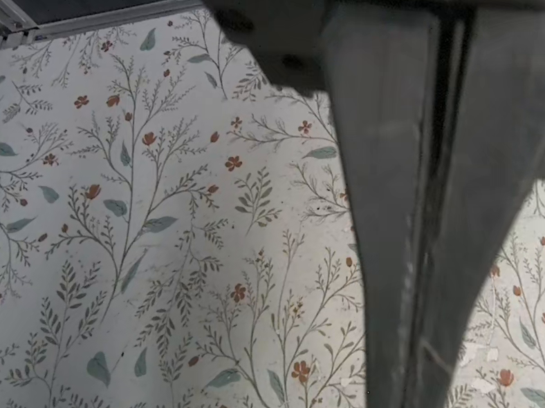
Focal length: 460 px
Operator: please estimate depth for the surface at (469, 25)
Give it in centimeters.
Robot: approx. 7.3 centimeters
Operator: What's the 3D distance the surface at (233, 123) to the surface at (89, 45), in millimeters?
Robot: approx. 235 millimeters
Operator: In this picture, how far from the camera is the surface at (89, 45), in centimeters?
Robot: approx. 65.0 centimeters
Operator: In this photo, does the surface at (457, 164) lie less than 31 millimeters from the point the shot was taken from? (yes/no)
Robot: no
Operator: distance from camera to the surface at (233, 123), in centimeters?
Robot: approx. 52.2 centimeters
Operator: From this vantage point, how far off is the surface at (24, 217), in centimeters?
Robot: approx. 56.8 centimeters
